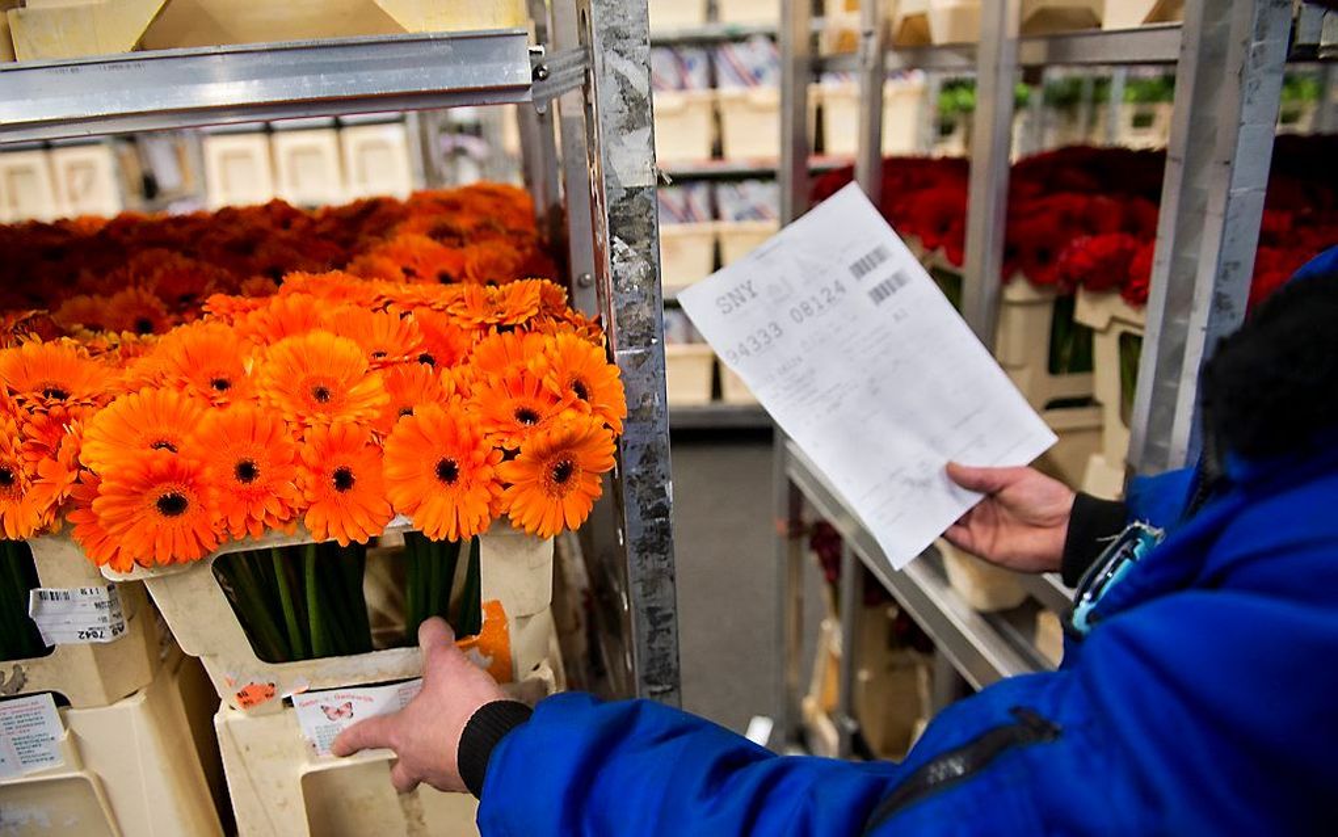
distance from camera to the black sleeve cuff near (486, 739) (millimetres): 923
